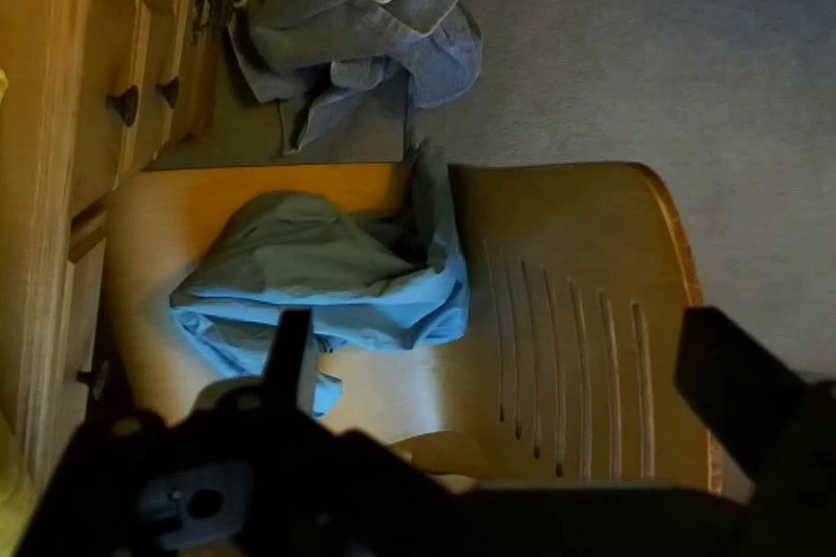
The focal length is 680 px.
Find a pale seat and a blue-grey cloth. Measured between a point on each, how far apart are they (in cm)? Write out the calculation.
Pale seat: at (540, 401), depth ≈ 65.5 cm
Blue-grey cloth: at (371, 269), depth ≈ 69.7 cm
Gap across the image ≈ 20.5 cm
Depth gap = 69.7 - 65.5 = 4.2 cm
Straight-line distance = sqrt(gap across the image^2 + depth gap^2) = sqrt(20.5^2 + 4.2^2) = 20.9 cm
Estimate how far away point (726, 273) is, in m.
1.280
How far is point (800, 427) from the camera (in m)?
0.100
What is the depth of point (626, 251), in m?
0.462
